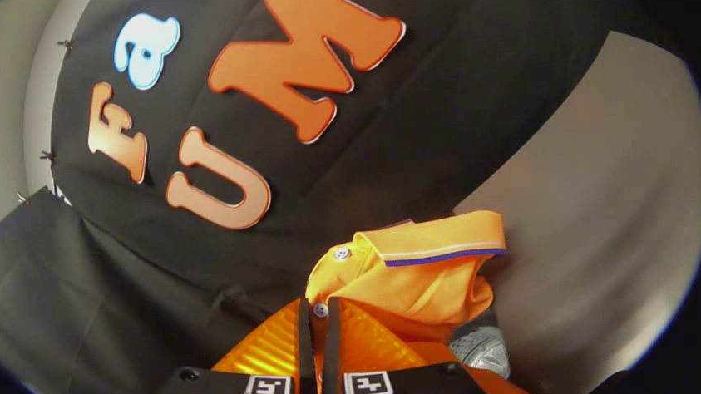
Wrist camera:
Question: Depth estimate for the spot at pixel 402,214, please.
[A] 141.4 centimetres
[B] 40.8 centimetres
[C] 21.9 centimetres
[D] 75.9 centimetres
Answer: D

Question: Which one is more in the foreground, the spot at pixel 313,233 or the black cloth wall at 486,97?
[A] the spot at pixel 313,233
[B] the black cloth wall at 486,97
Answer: B

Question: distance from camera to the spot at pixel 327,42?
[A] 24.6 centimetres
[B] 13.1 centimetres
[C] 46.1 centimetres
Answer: C

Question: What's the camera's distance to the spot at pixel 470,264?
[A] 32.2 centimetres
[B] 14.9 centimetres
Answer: B

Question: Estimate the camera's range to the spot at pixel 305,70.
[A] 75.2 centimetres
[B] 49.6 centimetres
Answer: B

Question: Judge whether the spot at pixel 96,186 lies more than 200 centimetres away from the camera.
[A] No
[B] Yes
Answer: A

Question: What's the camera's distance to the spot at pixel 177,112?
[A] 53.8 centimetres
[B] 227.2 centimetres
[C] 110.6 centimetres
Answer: A

